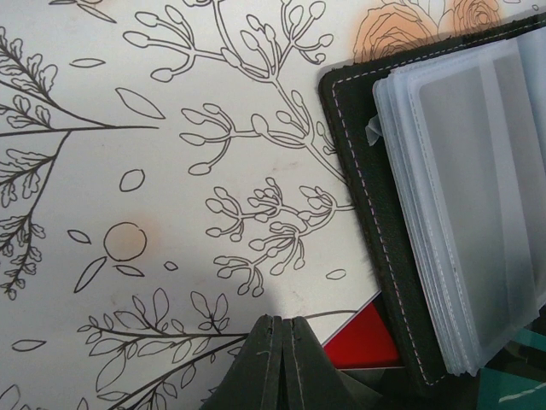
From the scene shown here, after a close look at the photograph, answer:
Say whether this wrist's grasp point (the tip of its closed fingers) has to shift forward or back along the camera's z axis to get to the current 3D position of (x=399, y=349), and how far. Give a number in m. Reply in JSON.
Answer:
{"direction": "forward", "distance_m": 0.020}

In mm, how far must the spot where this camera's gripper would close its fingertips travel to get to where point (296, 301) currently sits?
11

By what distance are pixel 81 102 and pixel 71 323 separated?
47mm

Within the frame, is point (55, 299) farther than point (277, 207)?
No

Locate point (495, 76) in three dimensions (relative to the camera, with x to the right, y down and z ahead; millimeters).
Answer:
(70, -40, 115)

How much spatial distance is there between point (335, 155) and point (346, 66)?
0.026m

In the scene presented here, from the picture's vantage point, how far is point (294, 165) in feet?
0.331

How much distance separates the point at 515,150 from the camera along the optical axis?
0.119 m

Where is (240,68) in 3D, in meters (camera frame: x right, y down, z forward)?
(-0.008, -0.034, 0.093)

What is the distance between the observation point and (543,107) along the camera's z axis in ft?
0.429

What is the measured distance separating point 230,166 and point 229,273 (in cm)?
2.7

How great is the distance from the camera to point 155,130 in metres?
0.085

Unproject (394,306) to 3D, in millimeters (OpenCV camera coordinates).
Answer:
(37, 31, 112)

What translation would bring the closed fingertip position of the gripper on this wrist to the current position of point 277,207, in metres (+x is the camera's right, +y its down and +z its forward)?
(-0.001, -0.033, 0.004)

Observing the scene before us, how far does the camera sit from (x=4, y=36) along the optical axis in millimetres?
72

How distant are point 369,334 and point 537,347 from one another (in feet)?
0.297

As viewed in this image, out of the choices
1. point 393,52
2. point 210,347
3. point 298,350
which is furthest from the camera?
point 393,52

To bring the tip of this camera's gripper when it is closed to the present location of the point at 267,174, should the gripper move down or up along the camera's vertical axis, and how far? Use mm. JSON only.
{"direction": "up", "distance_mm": 42}

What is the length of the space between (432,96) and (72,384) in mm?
114

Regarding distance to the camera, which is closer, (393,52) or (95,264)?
(95,264)

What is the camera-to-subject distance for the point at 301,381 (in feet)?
0.204

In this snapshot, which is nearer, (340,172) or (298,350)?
(298,350)

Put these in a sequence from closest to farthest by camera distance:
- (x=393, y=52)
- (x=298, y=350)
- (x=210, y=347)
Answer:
(x=298, y=350)
(x=210, y=347)
(x=393, y=52)

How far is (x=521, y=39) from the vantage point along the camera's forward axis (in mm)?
125

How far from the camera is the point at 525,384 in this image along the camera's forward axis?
148 millimetres

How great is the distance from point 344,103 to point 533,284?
9.3cm

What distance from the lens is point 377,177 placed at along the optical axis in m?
0.107
